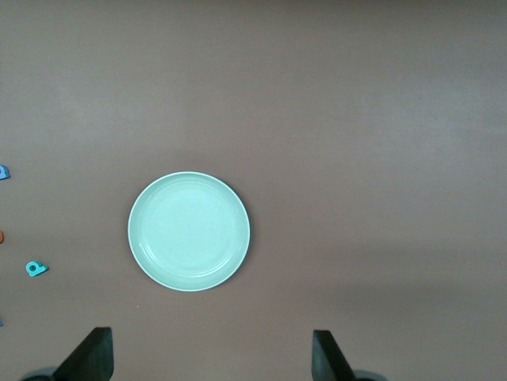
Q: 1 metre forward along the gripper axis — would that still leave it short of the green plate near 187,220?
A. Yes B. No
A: B.
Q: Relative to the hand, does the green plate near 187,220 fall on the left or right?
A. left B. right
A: A.
